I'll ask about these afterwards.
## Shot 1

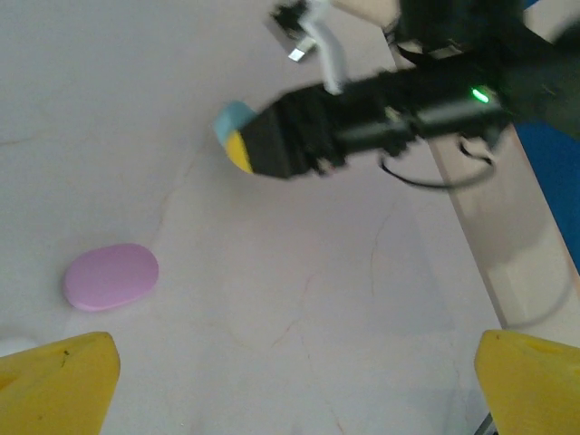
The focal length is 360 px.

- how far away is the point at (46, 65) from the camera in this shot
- Depth: 11.1 in.
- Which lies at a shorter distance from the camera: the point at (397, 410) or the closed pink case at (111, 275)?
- The closed pink case at (111, 275) sits closer.
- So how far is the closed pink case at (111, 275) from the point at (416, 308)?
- 15.4 in
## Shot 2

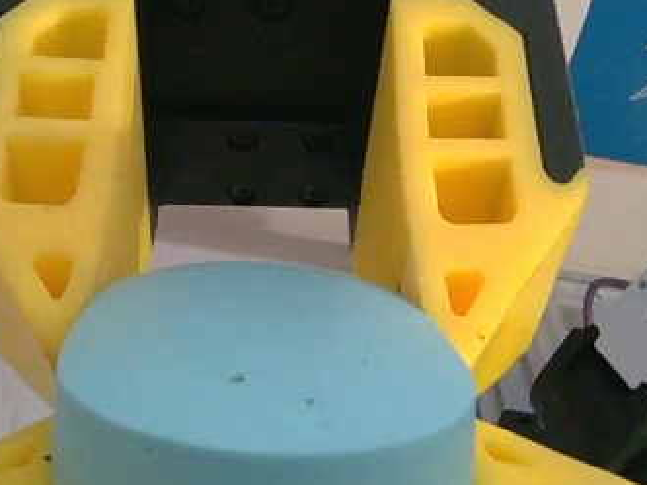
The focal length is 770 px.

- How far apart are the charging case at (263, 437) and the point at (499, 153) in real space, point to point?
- I get 2.4 in.
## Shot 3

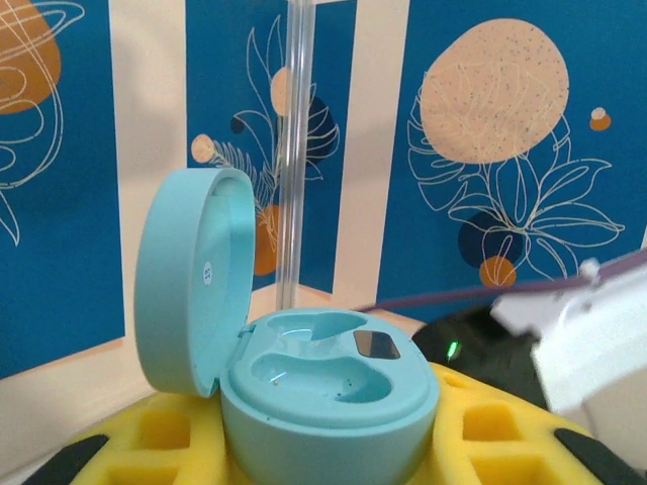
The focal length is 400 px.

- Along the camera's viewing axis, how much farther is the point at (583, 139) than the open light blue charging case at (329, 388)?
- It's 20.9 in deeper.
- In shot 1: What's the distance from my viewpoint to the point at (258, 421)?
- Its depth is about 11.5 in.
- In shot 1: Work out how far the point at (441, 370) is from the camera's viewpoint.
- 18.7 in from the camera.
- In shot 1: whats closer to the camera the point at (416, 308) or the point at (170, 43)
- The point at (170, 43) is the nearer one.
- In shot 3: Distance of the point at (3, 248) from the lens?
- The camera is 19.4 in from the point at (3, 248).
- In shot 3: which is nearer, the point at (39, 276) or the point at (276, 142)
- The point at (39, 276) sits closer.
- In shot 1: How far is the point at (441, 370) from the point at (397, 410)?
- Around 4.5 in, point to point.
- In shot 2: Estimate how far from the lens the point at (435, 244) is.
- 3.8 in or so.
